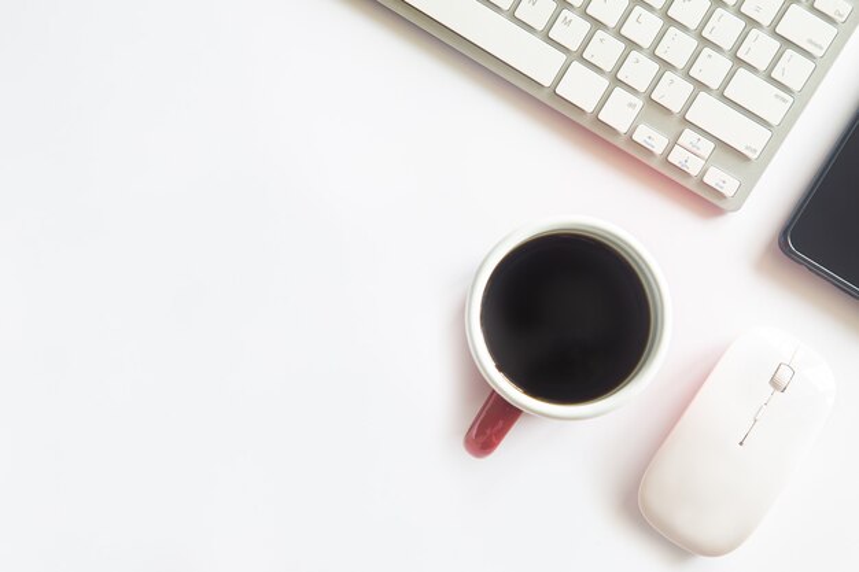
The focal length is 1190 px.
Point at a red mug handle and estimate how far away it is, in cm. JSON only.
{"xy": [490, 425], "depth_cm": 51.0}
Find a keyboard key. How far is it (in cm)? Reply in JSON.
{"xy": [729, 125], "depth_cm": 50.6}
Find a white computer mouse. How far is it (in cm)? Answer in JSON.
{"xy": [737, 443], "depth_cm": 50.4}
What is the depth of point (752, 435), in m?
0.503
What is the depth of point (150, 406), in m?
0.543
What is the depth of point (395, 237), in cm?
53.8
